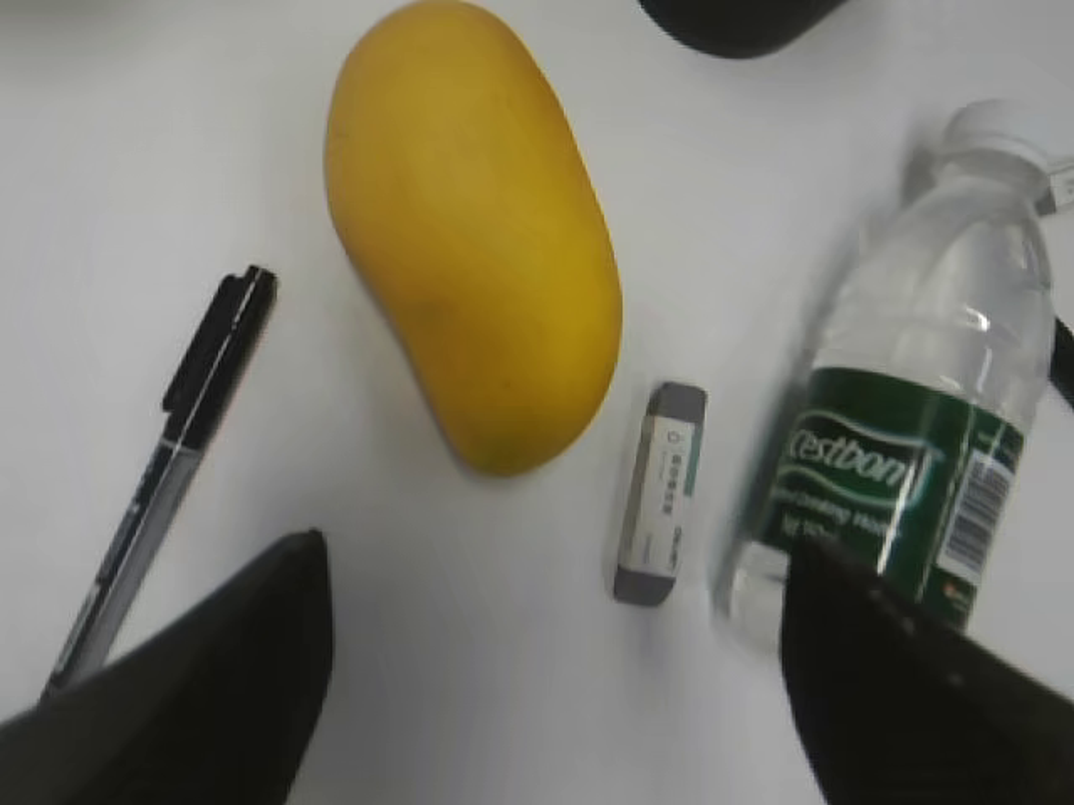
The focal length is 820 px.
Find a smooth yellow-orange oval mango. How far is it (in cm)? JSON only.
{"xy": [464, 205], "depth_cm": 18.7}
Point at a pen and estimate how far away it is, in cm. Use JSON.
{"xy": [225, 339], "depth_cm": 21.2}
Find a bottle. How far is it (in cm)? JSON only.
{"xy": [927, 381], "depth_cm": 21.4}
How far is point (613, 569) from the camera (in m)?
0.25
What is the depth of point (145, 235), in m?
0.22
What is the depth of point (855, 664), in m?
0.10
